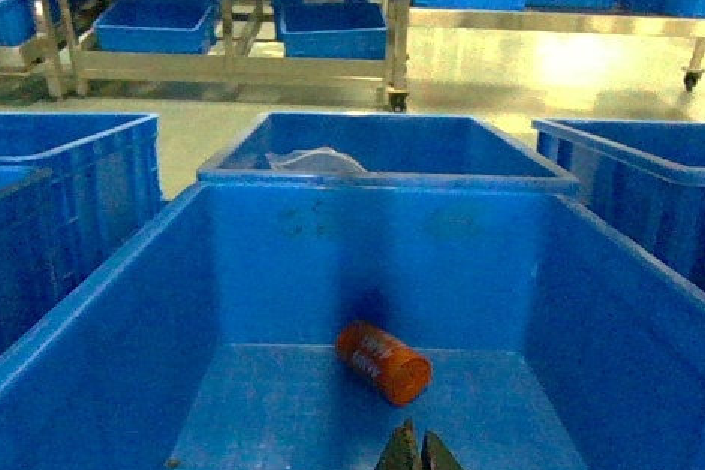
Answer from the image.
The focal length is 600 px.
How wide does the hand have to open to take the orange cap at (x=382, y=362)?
My estimate is 4.1 cm.
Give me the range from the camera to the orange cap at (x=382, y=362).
The depth is 49.6 cm.
